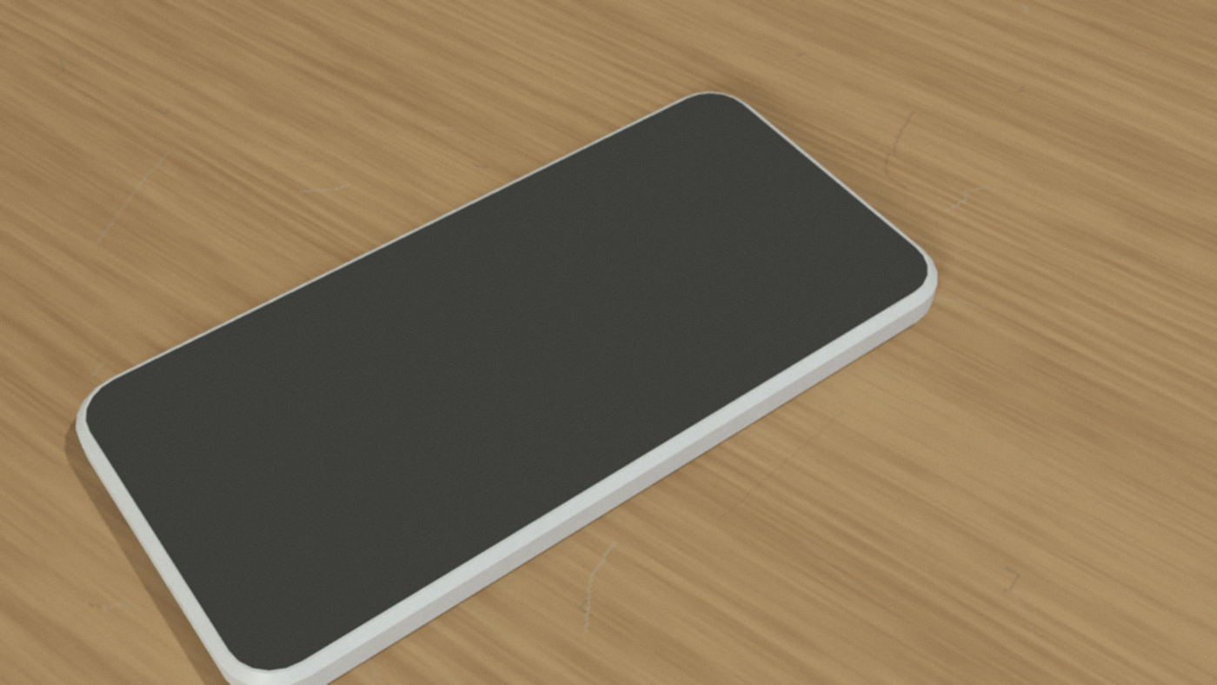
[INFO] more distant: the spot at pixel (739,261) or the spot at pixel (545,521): spot at pixel (739,261)
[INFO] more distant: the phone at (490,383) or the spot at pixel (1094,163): spot at pixel (1094,163)
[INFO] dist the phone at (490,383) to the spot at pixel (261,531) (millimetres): 47
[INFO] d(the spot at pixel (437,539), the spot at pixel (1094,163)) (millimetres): 163
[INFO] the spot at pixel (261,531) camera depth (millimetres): 237
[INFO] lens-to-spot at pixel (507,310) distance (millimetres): 268
